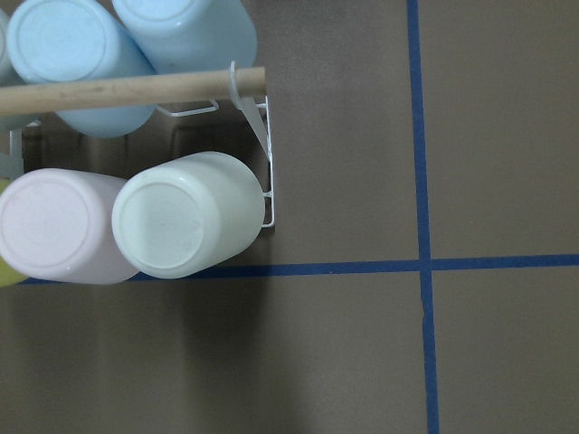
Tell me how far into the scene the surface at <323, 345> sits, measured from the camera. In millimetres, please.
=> 360
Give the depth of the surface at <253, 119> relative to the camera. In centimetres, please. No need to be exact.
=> 26
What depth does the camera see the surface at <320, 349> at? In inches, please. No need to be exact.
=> 14
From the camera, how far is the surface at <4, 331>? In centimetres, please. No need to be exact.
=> 37
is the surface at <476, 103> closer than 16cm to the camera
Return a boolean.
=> False
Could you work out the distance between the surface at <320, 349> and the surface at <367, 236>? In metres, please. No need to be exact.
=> 0.11
